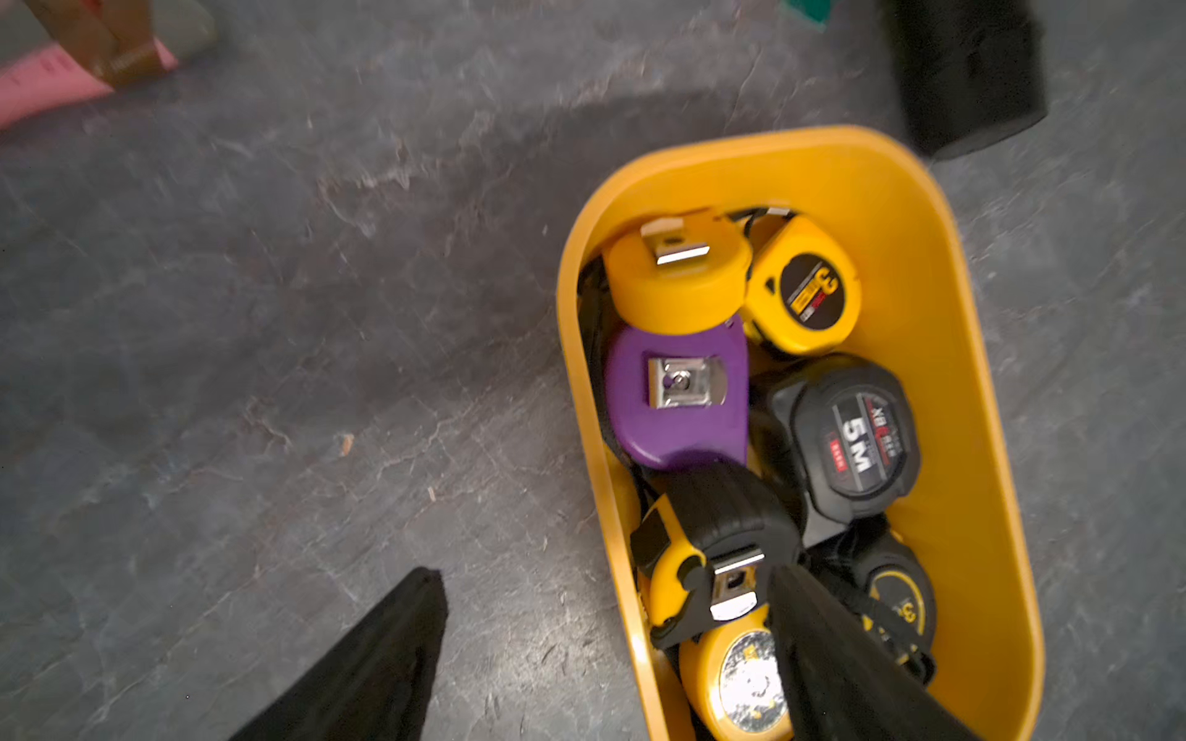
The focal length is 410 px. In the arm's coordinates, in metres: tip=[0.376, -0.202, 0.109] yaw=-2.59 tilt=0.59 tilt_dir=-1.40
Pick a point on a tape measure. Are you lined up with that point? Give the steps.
Tape measure: at (834, 438)
Spot straight below the gripper: (544, 497)
Error right in the image ≈ 0.121 m
Error up in the image ≈ 0.025 m
Image right, in the arm's axes = (cos(yaw), sin(yaw)) = (cos(-2.59), sin(-2.59)) = (-0.852, -0.524)
Image up, in the arm's axes = (-sin(yaw), cos(yaw)) = (0.524, -0.852)
Move = error right * image right + error up * image up = 0.121 * (-0.852, -0.524) + 0.025 * (0.524, -0.852) = (-0.090, -0.085) m
New position = tip + move = (0.376, -0.202) + (-0.090, -0.085) = (0.286, -0.287) m
Distance to move = sqrt((-0.090)^2 + (-0.085)^2) = 0.124 m
Lined up (within 0.02 m)? 0.124 >= 0.02, so no
